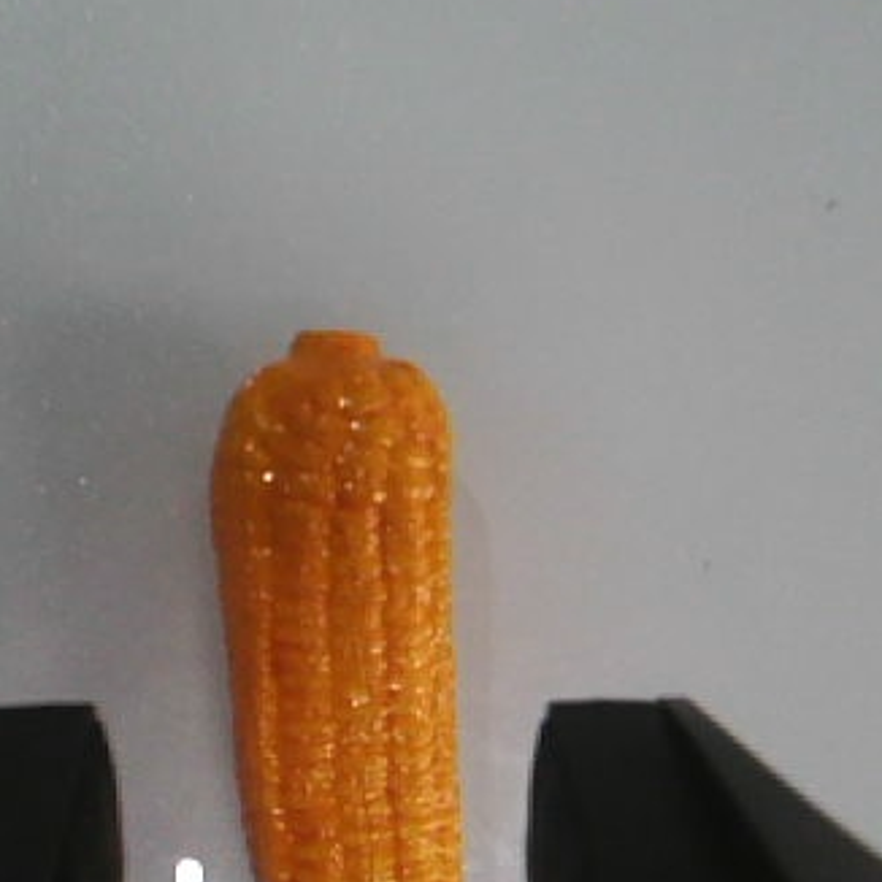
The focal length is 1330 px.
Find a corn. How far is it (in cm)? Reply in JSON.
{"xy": [334, 450], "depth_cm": 24.0}
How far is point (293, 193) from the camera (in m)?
0.290
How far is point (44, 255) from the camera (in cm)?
28.7
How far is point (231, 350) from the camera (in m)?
0.286
